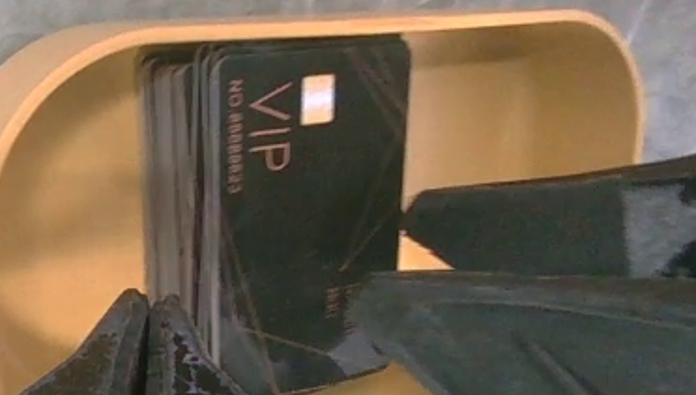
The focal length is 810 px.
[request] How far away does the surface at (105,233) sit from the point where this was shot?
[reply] I'd say 19.5cm.
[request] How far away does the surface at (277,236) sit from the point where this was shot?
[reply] I'd say 18.8cm.
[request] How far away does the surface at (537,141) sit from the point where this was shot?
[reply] I'd say 27.3cm.
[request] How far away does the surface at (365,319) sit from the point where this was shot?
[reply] I'd say 17.7cm.
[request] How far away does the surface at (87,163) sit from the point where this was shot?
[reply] I'd say 18.6cm.
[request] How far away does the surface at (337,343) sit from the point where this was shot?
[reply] I'd say 20.8cm.
